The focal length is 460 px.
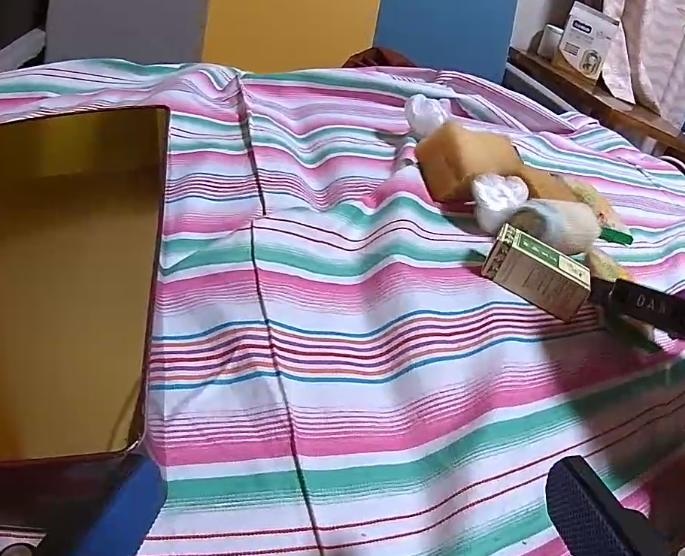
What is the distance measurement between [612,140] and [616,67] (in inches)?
24.95

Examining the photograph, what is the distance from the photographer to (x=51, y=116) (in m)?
0.281

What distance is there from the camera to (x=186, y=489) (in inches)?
6.18

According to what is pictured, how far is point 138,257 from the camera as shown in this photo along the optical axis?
0.262m

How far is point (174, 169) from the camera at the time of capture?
0.334 metres

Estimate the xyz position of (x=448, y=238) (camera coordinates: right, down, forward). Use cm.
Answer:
(7.6, -2.9, 32.6)

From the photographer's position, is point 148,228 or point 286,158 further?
point 286,158

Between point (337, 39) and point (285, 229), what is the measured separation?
2.773 feet

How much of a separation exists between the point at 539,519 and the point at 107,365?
0.215m

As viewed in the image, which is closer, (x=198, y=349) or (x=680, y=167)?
(x=198, y=349)

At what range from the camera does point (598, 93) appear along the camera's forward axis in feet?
3.599

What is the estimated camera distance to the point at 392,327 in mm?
248

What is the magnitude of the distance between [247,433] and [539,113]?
749 millimetres

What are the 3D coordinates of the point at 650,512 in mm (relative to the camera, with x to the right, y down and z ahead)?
(164, 120, 180)

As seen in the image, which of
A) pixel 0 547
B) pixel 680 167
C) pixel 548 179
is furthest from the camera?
pixel 680 167

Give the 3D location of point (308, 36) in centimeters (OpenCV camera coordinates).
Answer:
(-7.6, -53.9, 92.7)

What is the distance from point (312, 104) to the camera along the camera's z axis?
49.8 centimetres

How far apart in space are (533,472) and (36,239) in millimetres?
323

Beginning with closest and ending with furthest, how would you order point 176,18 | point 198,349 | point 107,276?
point 198,349 → point 107,276 → point 176,18

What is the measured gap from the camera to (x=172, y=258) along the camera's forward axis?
25.7 centimetres

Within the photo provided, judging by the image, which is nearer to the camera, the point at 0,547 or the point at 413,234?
the point at 0,547

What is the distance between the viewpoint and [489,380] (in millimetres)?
228
